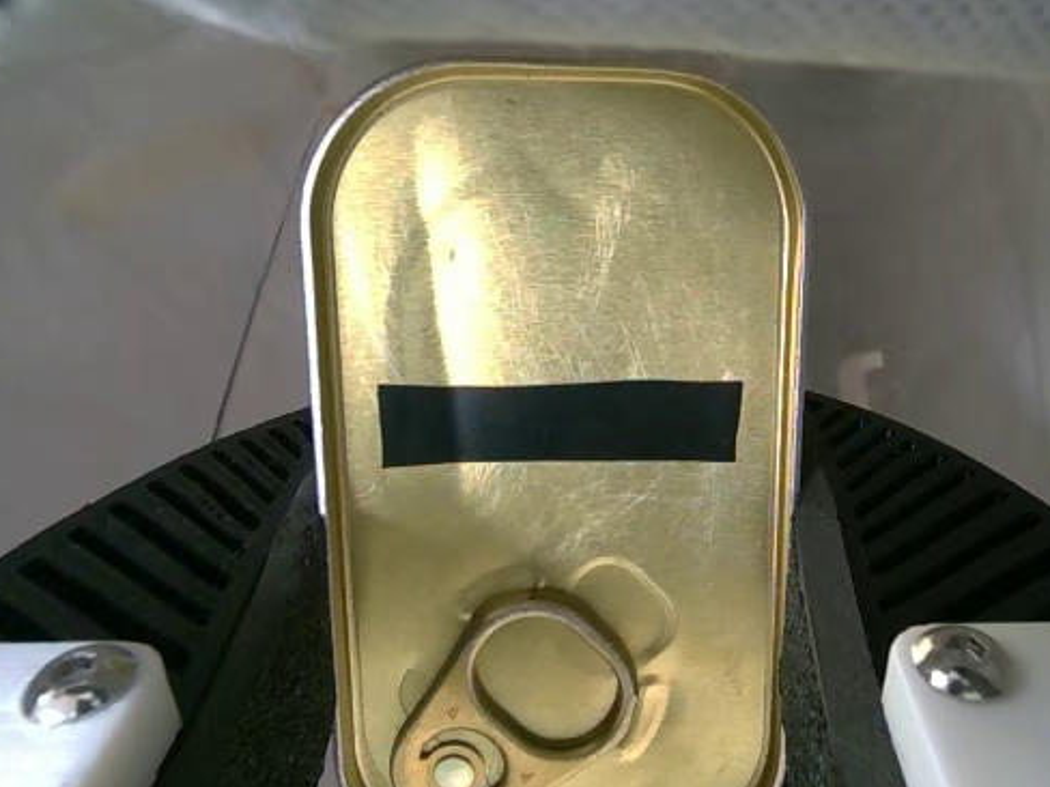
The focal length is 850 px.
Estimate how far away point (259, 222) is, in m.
0.307
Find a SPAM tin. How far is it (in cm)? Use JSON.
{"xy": [566, 317], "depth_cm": 9.2}
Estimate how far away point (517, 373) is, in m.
0.093
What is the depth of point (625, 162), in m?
0.091
